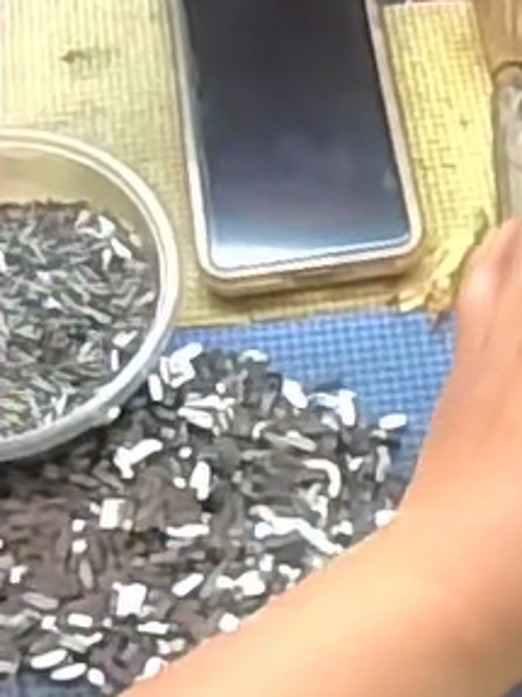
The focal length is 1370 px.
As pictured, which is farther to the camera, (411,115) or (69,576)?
(411,115)

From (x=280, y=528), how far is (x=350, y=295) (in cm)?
9.4

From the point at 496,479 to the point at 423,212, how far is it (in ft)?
0.590

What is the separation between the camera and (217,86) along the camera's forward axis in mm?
498

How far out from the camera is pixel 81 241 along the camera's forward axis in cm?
44.8

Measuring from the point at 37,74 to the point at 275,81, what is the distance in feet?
0.298

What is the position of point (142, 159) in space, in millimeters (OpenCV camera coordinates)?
(-42, -68, 497)

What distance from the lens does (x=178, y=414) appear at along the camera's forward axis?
0.433 metres

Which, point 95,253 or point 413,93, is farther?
point 413,93

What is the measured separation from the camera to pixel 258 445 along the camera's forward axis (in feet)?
1.390

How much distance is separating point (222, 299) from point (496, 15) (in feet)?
0.500

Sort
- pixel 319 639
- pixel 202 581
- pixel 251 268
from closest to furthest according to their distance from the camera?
pixel 319 639 → pixel 202 581 → pixel 251 268

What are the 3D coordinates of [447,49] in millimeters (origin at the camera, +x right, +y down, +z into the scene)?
(70, -111, 513)

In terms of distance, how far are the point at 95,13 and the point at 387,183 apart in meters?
0.141

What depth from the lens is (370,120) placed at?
0.486 m

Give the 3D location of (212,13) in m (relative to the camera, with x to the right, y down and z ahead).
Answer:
(-0.018, -0.124, 0.514)

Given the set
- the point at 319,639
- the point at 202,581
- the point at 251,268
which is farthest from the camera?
the point at 251,268

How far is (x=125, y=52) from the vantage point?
525 mm

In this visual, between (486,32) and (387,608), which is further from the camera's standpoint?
(486,32)

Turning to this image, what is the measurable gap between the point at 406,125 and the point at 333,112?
27mm

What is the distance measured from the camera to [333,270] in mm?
464

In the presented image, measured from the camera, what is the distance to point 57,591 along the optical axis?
0.408m

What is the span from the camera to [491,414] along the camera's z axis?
1.042 feet
